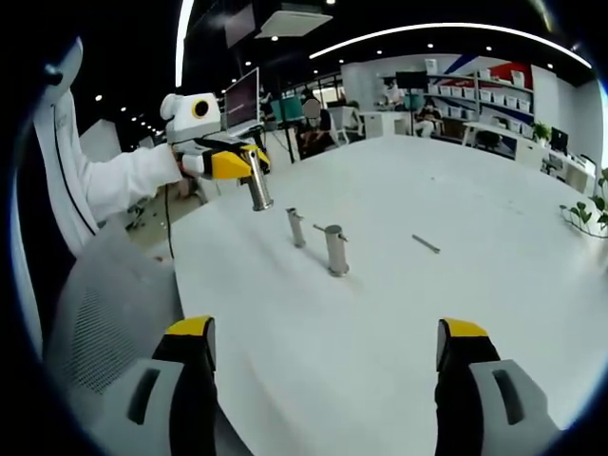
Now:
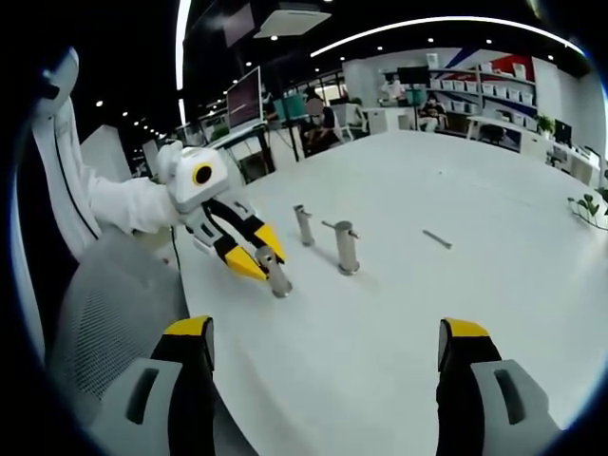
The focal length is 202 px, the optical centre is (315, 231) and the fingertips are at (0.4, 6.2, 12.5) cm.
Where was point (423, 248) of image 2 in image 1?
[412, 253]
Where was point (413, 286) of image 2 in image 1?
[401, 289]
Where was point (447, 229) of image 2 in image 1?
[438, 235]
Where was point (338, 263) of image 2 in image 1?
[328, 265]
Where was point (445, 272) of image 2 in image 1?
[433, 276]
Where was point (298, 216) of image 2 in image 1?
[291, 218]
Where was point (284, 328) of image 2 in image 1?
[278, 327]
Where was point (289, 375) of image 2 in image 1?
[281, 373]
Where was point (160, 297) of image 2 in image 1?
[154, 295]
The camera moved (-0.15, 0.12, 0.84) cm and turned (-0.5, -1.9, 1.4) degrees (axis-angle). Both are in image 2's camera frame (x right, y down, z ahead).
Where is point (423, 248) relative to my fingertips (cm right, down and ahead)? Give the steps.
In image 1: (412, 253)
Lens distortion: small
Corrected for the turn = (412, 253) rotated by (0.5, 1.9, -1.4) degrees = (421, 249)
Disparity in x = 421 − 423 = -2 px, too small to triangulate
Depth by eye ≈ 24.2 cm
Right of the camera ≈ 14.5 cm
Down from the camera ≈ 2.3 cm
From the fingertips = (right, down, depth) − fingertips = (14.5, 2.3, 24.2) − (0.4, 6.2, 12.5) = (14.1, -3.9, 11.7) cm
If I closed now, would that point be between the fingertips? no
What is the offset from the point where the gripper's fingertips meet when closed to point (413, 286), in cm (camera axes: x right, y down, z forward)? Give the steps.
In image 1: (401, 289)
Lens distortion: too large to triangulate
Depth by eye ≈ 20.0 cm
Right of the camera ≈ 10.9 cm
Down from the camera ≈ 6.1 cm
From the fingertips = (right, down, depth) − fingertips = (10.9, 6.1, 20.0) − (0.4, 6.2, 12.5) = (10.5, -0.1, 7.5) cm
If I closed now, would that point be between the fingertips? no
